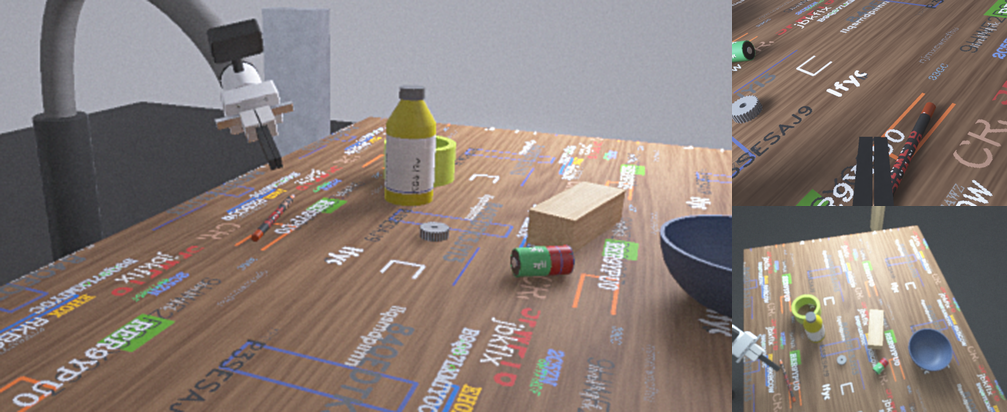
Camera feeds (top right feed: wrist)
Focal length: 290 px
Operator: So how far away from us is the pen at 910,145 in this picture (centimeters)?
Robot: around 21 cm
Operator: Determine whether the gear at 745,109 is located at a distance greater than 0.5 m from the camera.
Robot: no
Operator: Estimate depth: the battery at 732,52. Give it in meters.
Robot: around 0.36 m
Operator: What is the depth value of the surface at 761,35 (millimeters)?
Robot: around 431 mm
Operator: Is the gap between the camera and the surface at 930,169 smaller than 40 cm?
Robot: yes
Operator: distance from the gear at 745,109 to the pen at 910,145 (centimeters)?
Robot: around 17 cm
